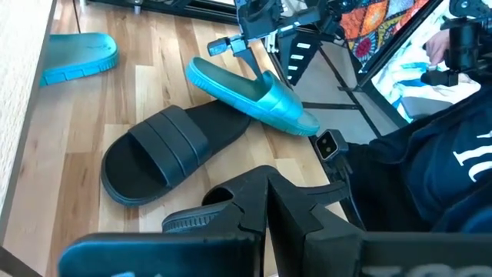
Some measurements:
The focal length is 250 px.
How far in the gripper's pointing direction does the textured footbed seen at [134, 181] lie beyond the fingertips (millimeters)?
Around 166 mm to go.
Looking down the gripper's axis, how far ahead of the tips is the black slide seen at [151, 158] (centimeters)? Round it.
20 cm along the approach axis.
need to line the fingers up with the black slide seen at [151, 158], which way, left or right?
Left!
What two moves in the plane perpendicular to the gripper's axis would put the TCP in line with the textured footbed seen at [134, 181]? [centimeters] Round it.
You'd move 15 cm to the left and 9 cm down.
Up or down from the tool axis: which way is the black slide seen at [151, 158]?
For pointing at the black slide seen at [151, 158], the required vertical shift in the tool frame is down.
